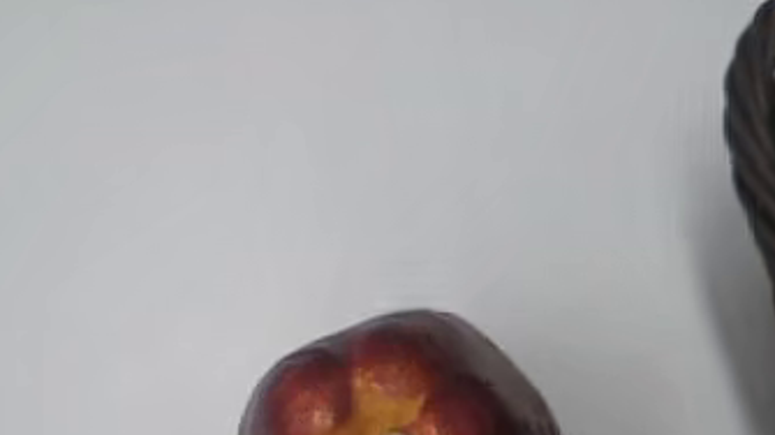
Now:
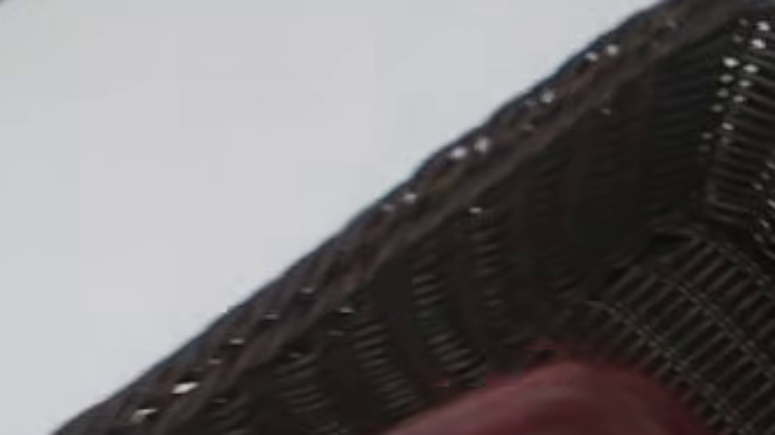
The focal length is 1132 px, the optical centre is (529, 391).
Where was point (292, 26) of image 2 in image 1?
out of view
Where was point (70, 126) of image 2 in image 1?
out of view
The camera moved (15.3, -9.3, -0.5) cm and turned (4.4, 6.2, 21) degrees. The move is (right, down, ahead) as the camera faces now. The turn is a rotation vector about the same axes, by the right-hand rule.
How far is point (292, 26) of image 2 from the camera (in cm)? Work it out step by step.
Match in image 1: out of view, so can't triangulate
Depth ≈ 36.3 cm
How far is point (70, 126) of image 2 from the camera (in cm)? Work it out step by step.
Match in image 1: out of view, so can't triangulate
Depth ≈ 33.8 cm
